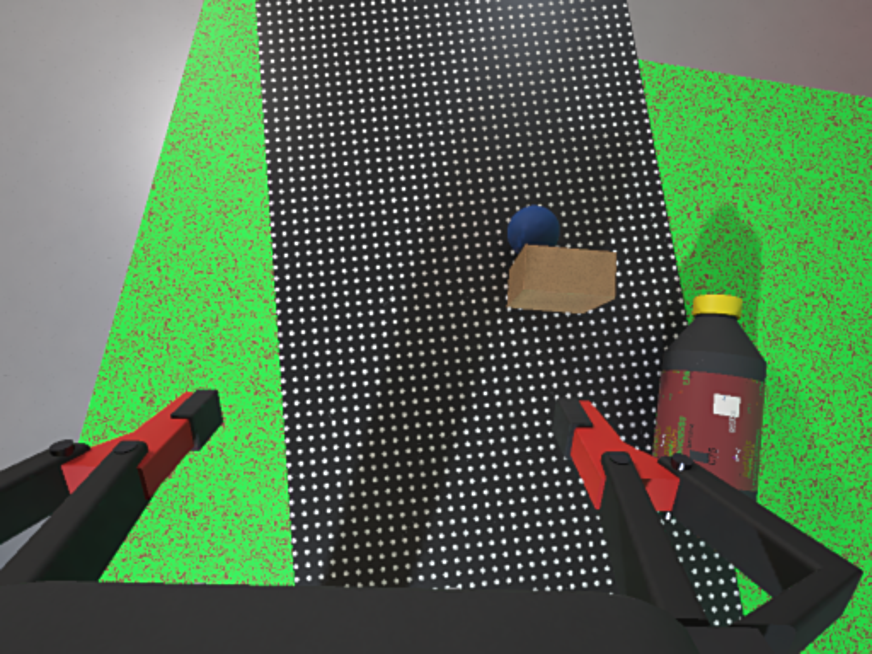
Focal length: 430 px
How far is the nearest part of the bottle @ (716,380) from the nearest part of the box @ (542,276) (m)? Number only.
0.060

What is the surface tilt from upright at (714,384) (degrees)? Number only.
63

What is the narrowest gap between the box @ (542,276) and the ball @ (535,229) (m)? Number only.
0.006

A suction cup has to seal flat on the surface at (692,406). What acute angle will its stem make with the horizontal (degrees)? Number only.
42

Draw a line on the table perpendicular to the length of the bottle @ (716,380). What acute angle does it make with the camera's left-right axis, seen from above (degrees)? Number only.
10

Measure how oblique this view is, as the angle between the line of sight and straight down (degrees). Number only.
7

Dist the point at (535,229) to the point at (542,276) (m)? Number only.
0.050

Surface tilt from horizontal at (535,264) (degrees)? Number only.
0

